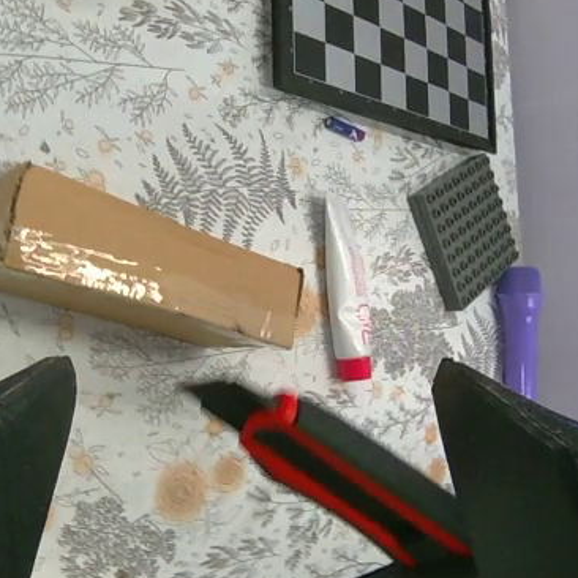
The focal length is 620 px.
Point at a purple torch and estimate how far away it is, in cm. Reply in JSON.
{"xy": [518, 329], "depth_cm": 68.1}
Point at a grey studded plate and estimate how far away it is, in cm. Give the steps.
Pixel: (463, 228)
Endpoints: (445, 172), (486, 288)
Apparent size = √((486 - 445)² + (288 - 172)²) = 123 px
True size ≈ 13.1 cm
Depth = focal length × true size / apparent size = 620 × 13.1 / 123 = 66.0 cm
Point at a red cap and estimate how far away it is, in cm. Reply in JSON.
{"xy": [354, 368], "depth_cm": 51.8}
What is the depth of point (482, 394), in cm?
12.0
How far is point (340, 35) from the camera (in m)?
0.535
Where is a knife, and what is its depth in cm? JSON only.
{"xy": [352, 476], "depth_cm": 20.5}
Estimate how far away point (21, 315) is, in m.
0.372
